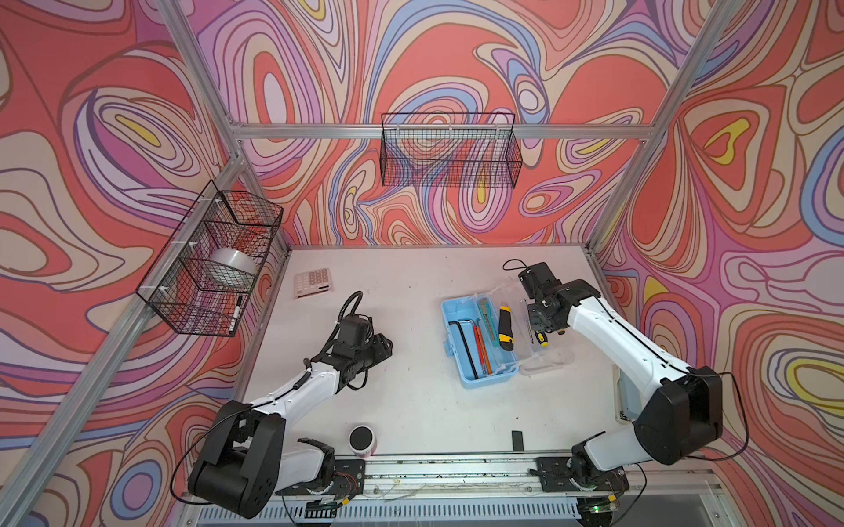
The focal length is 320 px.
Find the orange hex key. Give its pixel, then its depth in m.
(486, 359), 0.936 m
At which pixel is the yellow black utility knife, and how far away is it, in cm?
(506, 342), 88.6 cm
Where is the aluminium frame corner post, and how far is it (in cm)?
(624, 197), 108.9 cm
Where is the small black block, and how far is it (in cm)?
(518, 442), 79.5 cm
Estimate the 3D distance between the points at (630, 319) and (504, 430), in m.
0.596
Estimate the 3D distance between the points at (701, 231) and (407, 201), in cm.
82.9
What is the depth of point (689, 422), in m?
0.427
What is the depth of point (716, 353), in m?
0.741
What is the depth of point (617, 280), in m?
1.136
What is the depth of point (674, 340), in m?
0.866
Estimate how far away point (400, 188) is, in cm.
109.7
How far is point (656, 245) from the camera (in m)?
0.936
